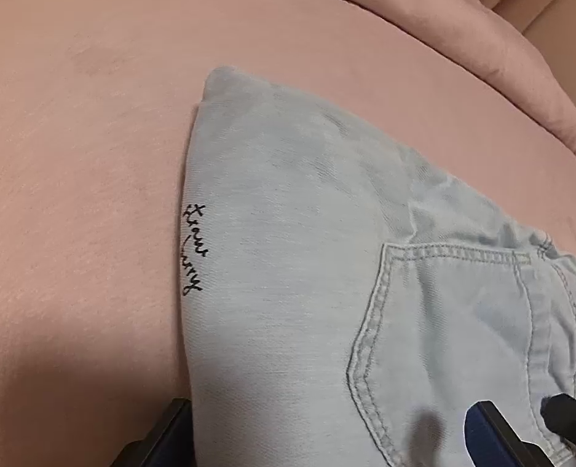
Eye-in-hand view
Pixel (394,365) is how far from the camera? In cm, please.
12.0 cm.
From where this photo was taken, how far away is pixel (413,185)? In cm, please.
17.3 cm.
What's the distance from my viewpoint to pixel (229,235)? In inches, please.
4.7 in.
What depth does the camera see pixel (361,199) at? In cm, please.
15.2 cm.
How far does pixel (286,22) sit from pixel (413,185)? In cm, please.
16.7 cm.
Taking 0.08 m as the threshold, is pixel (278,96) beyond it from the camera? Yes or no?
Yes.
